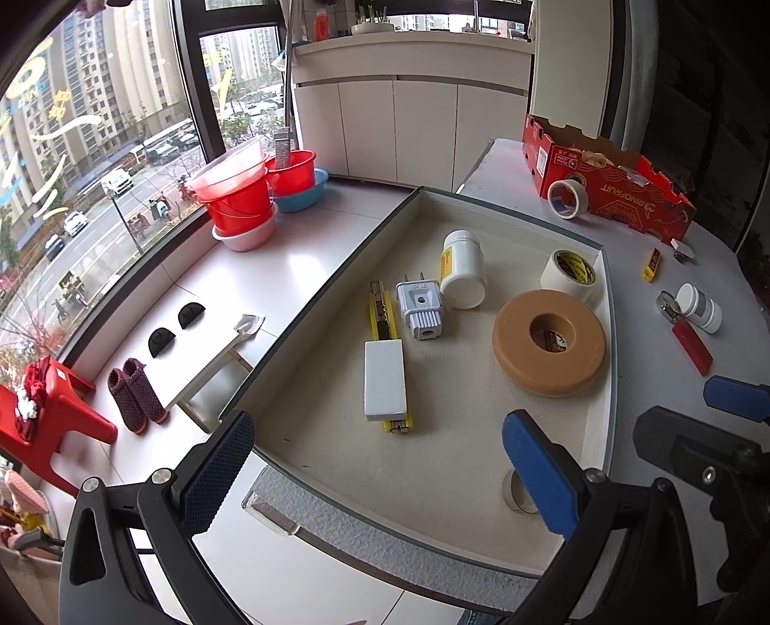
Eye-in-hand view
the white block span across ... 2.3 cm
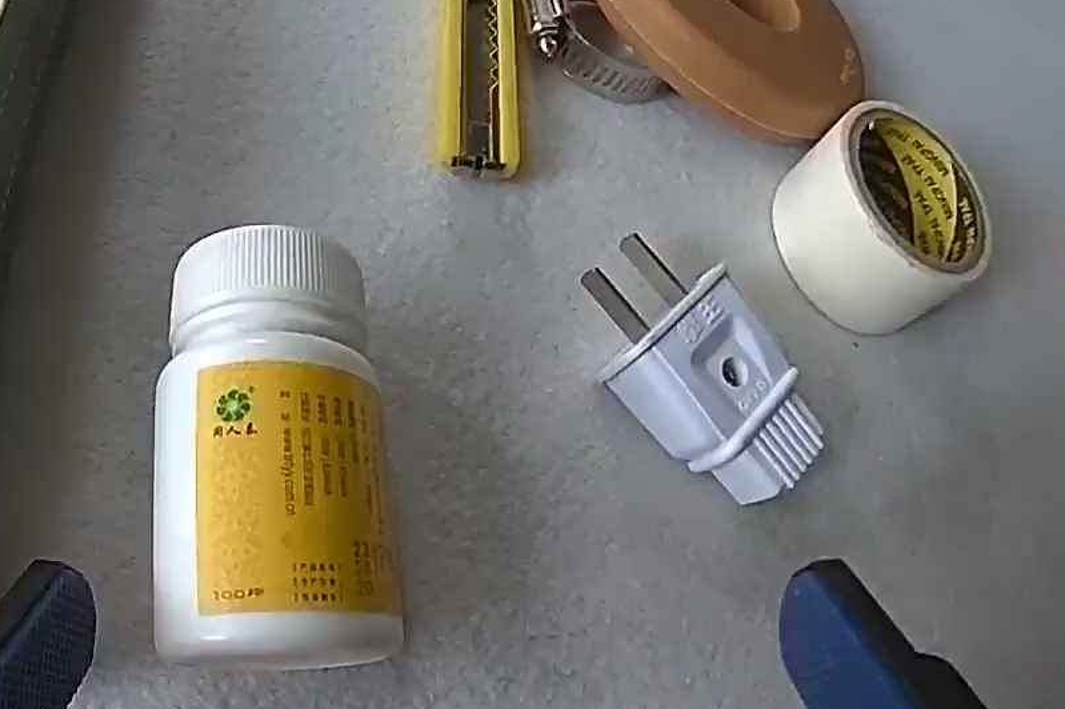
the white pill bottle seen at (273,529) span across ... 3.2 cm
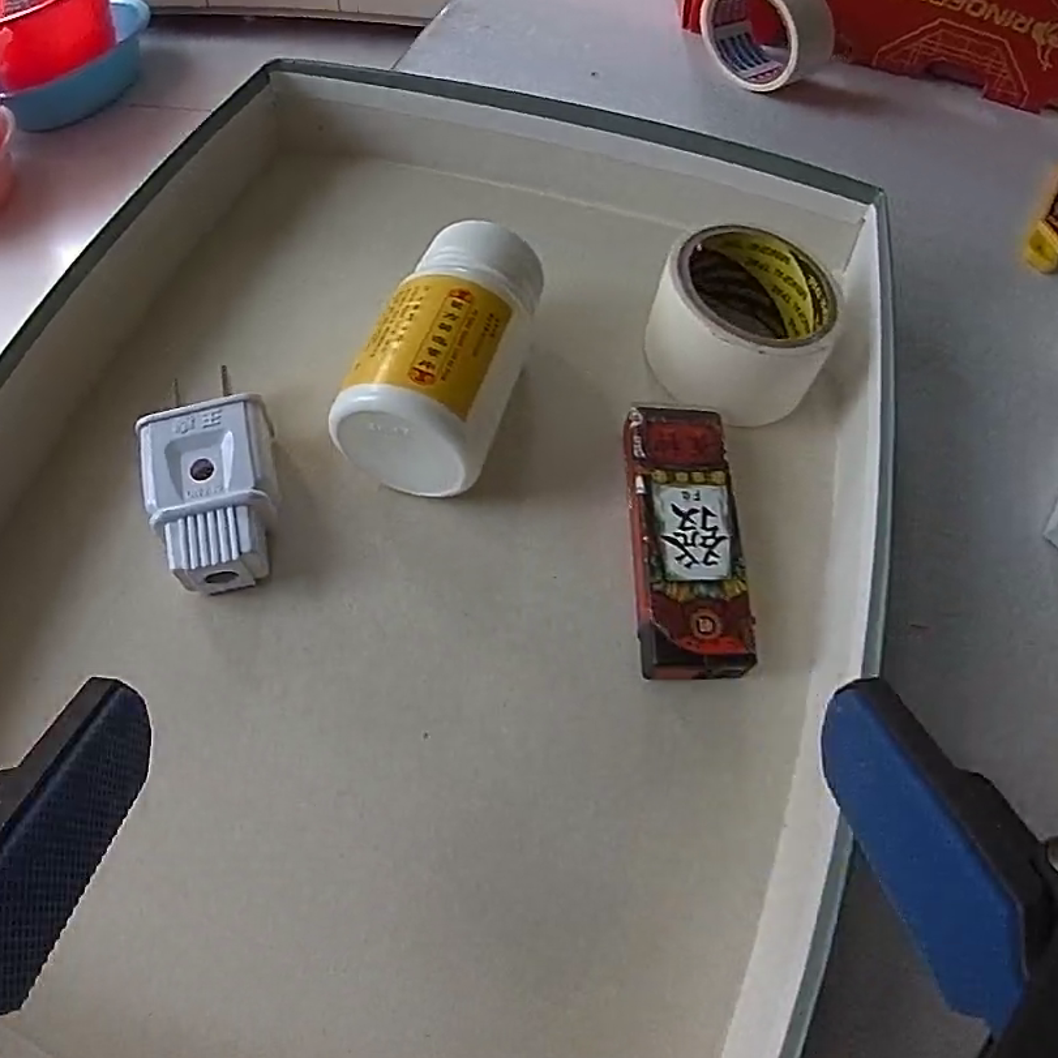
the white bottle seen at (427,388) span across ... 3.3 cm
